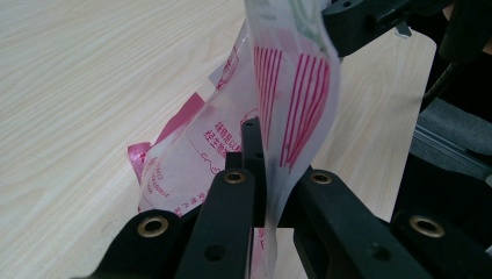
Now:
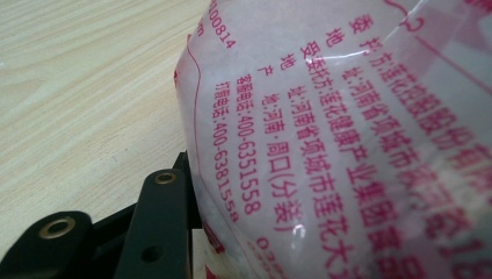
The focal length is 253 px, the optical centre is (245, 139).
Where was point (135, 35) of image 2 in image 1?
[107, 139]
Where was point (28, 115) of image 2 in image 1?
[39, 219]
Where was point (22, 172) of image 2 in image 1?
[47, 263]
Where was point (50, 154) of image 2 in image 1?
[65, 245]
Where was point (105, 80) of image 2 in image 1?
[92, 181]
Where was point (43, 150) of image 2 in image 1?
[59, 243]
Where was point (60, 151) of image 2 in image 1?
[72, 242]
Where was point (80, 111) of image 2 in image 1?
[79, 208]
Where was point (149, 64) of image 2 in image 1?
[123, 163]
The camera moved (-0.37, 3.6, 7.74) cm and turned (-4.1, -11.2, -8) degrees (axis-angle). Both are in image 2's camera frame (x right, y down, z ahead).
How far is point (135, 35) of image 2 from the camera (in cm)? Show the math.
In image 1: (107, 139)
Lens distortion: small
With the camera's turn undone = (107, 139) rotated by (4.1, 11.2, 8) degrees = (167, 107)
Disparity in y = 107 - 35 = 72 px
Pixels from centre = 107 - 139 = -32 px
Depth = (focal length * move down - pixels from centre * move ahead) / disparity = (253 * 3.6 - (-32) * 7.74) / 72 = (910.8 - (-247.68)) / 72 = 1158.48 / 72 = 16.1 cm
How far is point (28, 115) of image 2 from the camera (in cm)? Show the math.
In image 1: (39, 219)
Lens distortion: small
With the camera's turn undone = (39, 219) rotated by (4.1, 11.2, 8) degrees = (107, 169)
Disparity in x = 107 - 28 = 79 px
Pixels from centre = 107 - 245 = -138 px
Depth = (focal length * move right - pixels from centre * move ahead) / disparity = (253 * (-0.37) - (-138) * 7.74) / 79 = (-93.61 - (-1068.12)) / 79 = 974.51 / 79 = 12.3 cm
